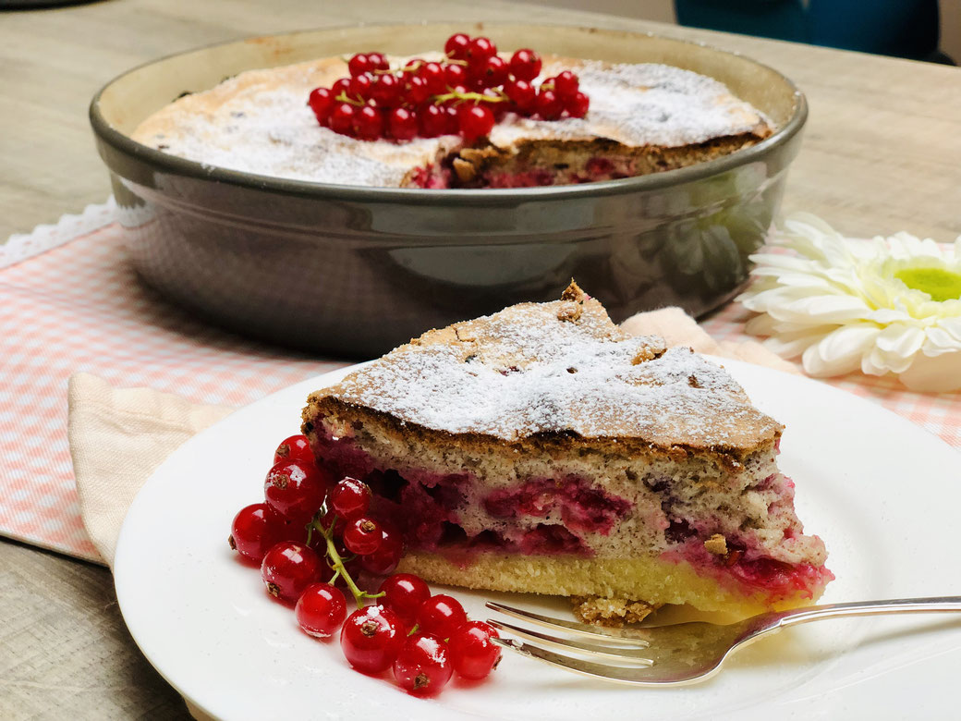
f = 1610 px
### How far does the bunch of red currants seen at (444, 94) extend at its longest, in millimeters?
Roughly 117 millimeters.

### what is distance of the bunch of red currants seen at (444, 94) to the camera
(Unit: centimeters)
The camera is 69.0 centimeters from the bunch of red currants seen at (444, 94).

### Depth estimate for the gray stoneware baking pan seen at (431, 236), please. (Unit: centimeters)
It's 55.1 centimeters away.

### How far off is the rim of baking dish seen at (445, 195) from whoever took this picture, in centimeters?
About 54.2 centimeters from the camera.

